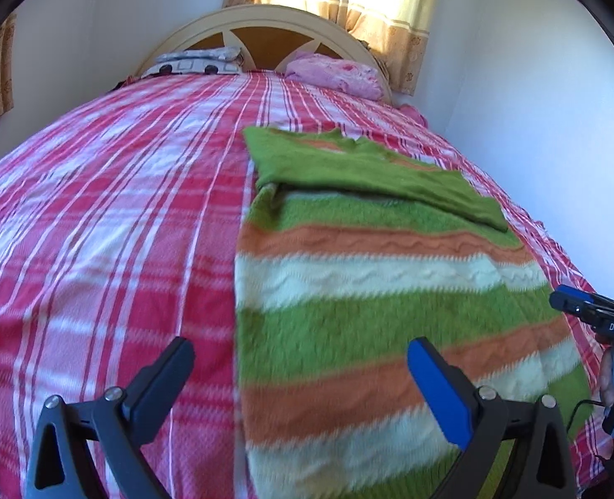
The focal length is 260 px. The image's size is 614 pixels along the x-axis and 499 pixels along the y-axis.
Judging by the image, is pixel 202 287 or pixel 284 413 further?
pixel 202 287

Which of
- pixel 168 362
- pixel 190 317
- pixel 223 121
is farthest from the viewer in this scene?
pixel 223 121

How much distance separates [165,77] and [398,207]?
1369 millimetres

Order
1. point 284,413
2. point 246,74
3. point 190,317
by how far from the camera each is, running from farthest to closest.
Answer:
point 246,74, point 190,317, point 284,413

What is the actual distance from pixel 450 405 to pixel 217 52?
1719 mm

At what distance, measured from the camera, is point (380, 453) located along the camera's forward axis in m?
0.10

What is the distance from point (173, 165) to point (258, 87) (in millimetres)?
752

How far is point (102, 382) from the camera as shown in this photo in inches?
3.48

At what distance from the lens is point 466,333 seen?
15.8 centimetres

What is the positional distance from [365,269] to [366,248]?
0.073 feet

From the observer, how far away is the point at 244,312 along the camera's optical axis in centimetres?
14.4

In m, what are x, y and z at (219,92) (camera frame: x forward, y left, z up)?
(0.633, 0.254, 0.475)

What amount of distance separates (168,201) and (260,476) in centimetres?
21.7

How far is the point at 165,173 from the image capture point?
239 mm

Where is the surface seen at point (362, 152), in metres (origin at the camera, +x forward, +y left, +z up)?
(0.391, -0.091, 0.158)

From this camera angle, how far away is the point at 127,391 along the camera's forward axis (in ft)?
0.19

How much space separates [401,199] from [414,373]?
0.655 ft

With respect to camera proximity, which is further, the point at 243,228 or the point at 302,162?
the point at 302,162

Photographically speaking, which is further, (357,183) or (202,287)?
(357,183)

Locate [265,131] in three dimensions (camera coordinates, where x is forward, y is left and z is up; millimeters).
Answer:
(330, 57, 166)

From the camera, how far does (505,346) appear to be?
0.15 meters

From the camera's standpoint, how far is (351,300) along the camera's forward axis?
0.16 meters

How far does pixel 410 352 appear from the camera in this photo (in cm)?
10.0
